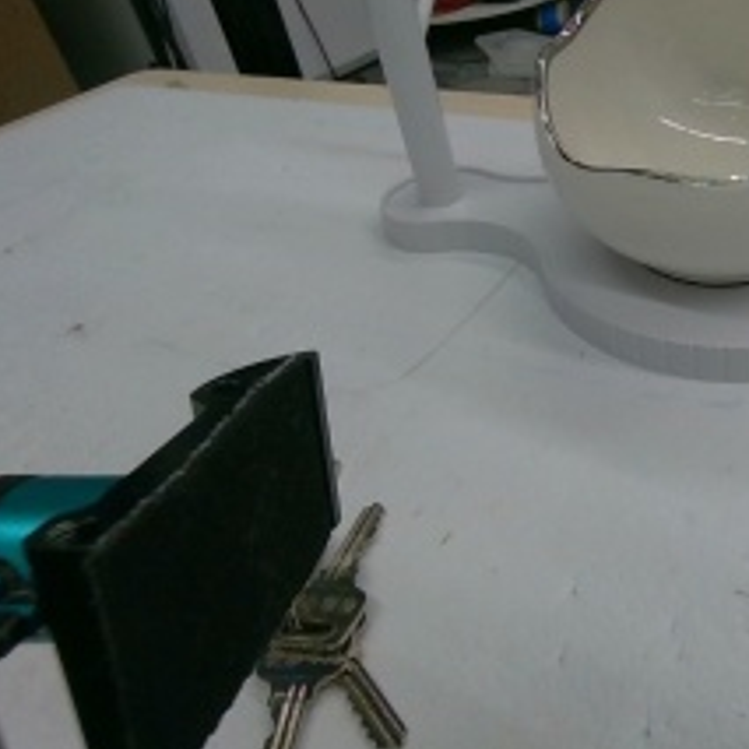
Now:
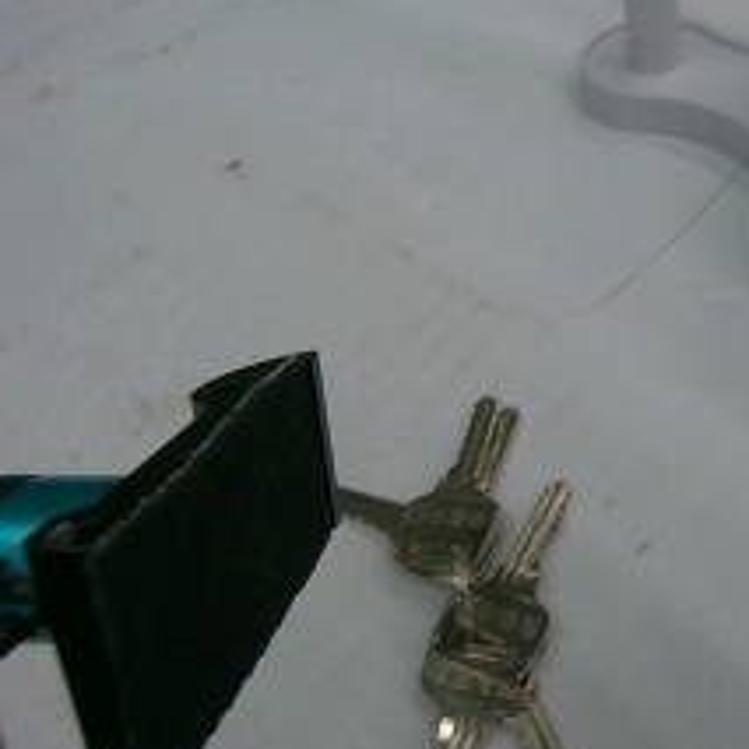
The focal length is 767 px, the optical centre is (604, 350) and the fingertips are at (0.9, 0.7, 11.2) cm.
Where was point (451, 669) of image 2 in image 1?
[282, 653]
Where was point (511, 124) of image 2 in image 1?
[327, 262]
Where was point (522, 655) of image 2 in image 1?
[342, 626]
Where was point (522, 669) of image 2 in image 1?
[342, 636]
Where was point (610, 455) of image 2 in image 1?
[417, 478]
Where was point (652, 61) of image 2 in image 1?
[437, 197]
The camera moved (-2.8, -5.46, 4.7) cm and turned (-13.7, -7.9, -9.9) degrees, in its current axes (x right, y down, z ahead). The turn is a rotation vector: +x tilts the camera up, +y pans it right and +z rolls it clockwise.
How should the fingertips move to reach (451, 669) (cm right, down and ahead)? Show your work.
In image 1: (282, 653)
Lens distortion: small
With the camera's turn undone = (282, 653) rotated by (13.7, 7.9, 9.9) degrees = (386, 403)
Shift in y = 403 - 669 = -266 px
Pixels from centre = 403 - 350 = 53 px
Depth = (focal length · move down - pixels from centre · move ahead) / shift = (767 · (-5.46) - 53 · 4.7) / (-266) = (-4187.82 - 249.1) / (-266) = -4436.92 / (-266) = 16.7 cm
Right of the camera = (x - centre x) · depth / focal length = (451 - 604) · 16.7 / 767 = -3.3 cm
Down from the camera = (y - centre y) · depth / focal length = (669 - 350) · 16.7 / 767 = 6.9 cm
Offset = (right, down, depth) - fingertips = (-3.3, 6.9, 16.7) - (0.9, 0.7, 11.2) = (-4.2, 6.2, 5.5) cm
Would the fingertips close on that exact spot? no
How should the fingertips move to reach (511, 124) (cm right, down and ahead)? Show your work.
In image 1: (327, 262)
Lens distortion: small
With the camera's turn undone = (327, 262) rotated by (13.7, 7.9, 9.9) degrees = (463, 35)
Shift in y = 35 - 124 = -89 px
Pixels from centre = 35 - 350 = -315 px
Depth = (focal length · move down - pixels from centre · move ahead) / shift = (767 · (-5.46) - (-315) · 4.7) / (-89) = (-4187.82 - (-1480.5)) / (-89) = -2707.32 / (-89) = 30.4 cm
Right of the camera = (x - centre x) · depth / focal length = (511 - 604) · 30.4 / 767 = -3.7 cm
Down from the camera = (y - centre y) · depth / focal length = (124 - 350) · 30.4 / 767 = -9.0 cm
Offset = (right, down, depth) - fingertips = (-3.7, -9.0, 30.4) - (0.9, 0.7, 11.2) = (-4.6, -9.7, 19.2) cm
Would the fingertips close on that exact spot? no
